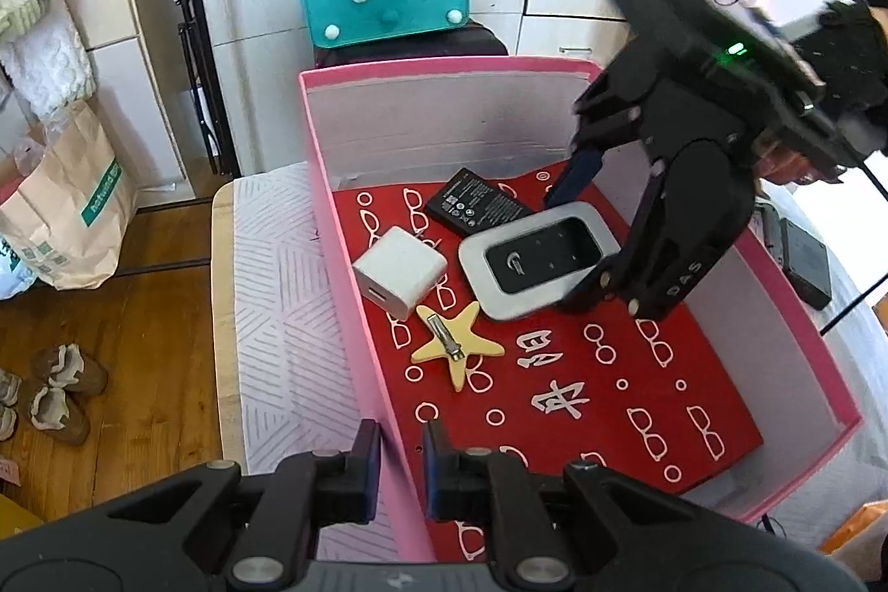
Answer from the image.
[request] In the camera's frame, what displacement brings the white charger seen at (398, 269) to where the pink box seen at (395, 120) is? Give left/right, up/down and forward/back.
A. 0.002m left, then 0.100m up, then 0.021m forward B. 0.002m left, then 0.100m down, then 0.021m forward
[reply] A. 0.002m left, then 0.100m up, then 0.021m forward
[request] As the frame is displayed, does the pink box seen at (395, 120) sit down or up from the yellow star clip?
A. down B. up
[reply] B. up
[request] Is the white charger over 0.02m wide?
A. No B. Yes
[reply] B. Yes
